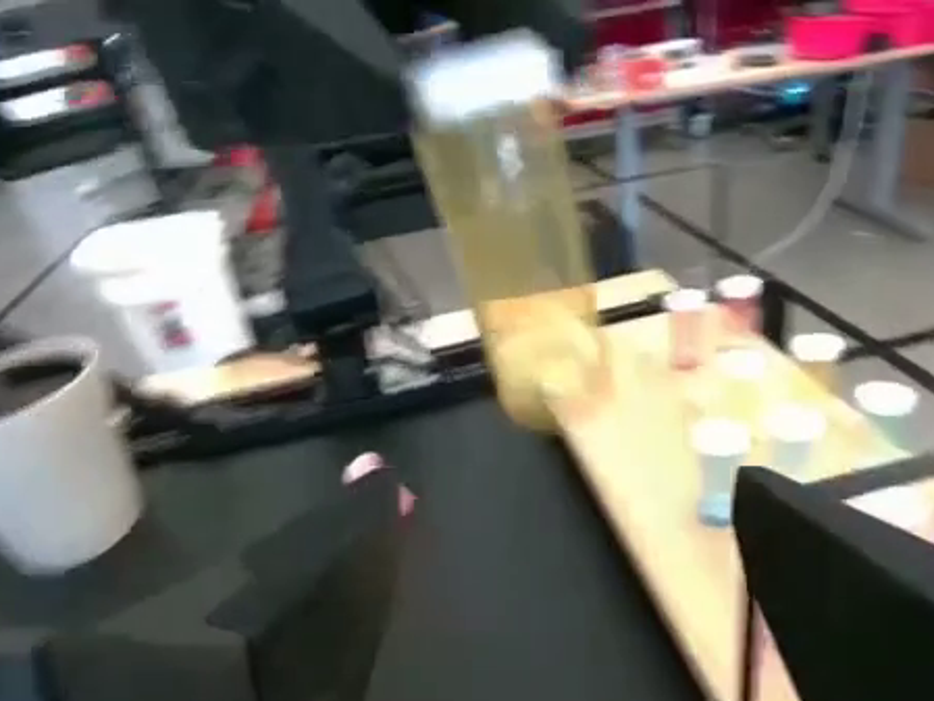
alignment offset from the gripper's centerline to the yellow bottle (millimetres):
13 left, 62 up
